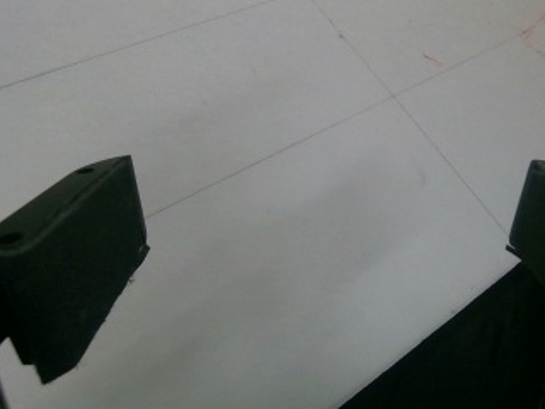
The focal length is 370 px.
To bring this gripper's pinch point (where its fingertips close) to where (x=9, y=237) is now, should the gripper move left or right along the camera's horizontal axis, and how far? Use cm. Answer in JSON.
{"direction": "left", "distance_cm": 5.5}

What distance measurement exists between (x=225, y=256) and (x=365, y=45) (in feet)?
0.491

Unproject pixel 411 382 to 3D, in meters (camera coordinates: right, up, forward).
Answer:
(0.057, -0.072, 0.145)

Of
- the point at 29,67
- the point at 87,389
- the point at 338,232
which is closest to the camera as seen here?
the point at 87,389

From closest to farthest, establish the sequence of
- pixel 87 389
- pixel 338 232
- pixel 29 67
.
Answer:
1. pixel 87 389
2. pixel 338 232
3. pixel 29 67

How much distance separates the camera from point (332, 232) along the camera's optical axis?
0.554 ft

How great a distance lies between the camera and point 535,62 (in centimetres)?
22.4

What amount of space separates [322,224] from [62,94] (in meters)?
0.140

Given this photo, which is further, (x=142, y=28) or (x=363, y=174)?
(x=142, y=28)

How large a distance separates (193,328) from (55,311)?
0.300 feet

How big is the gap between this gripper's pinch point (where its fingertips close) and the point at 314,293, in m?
0.067

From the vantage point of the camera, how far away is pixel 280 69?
204 mm

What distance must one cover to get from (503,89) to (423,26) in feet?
0.209

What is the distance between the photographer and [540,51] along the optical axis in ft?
0.746

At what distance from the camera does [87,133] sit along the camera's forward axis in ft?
0.591

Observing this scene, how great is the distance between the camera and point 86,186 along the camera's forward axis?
0.072m

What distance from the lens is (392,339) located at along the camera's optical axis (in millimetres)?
152

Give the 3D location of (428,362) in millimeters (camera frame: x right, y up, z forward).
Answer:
(65, -66, 148)

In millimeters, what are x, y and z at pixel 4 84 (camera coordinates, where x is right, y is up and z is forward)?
(-127, 57, 187)

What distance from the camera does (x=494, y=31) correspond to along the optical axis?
0.230 m

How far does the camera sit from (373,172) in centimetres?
18.3

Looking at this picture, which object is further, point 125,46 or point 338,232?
point 125,46

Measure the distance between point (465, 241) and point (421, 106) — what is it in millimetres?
80

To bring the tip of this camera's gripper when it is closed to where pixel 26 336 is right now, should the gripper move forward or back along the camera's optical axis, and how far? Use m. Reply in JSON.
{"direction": "back", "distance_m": 0.045}

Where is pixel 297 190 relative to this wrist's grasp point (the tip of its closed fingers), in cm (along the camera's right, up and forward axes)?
(-0.2, 0.2, 6.9)

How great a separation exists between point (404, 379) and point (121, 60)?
0.203m
